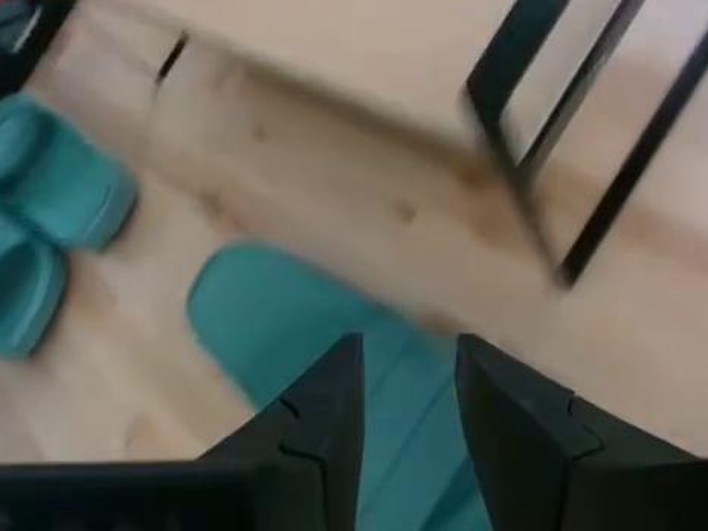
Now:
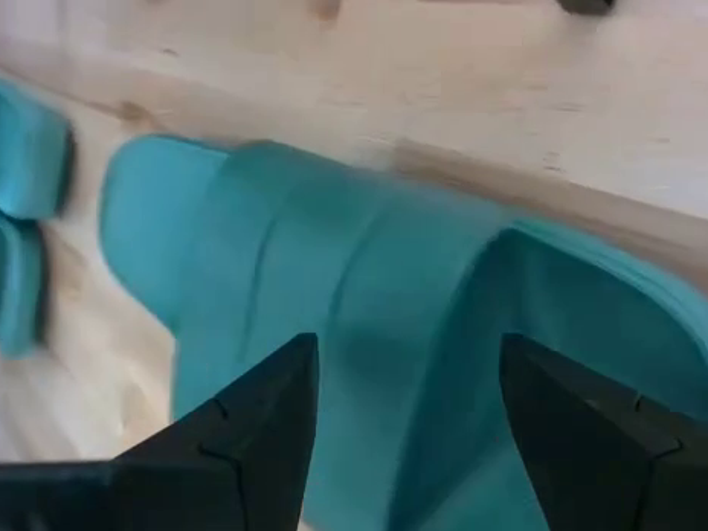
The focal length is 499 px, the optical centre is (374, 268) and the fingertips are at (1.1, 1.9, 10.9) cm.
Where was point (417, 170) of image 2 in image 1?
[435, 324]
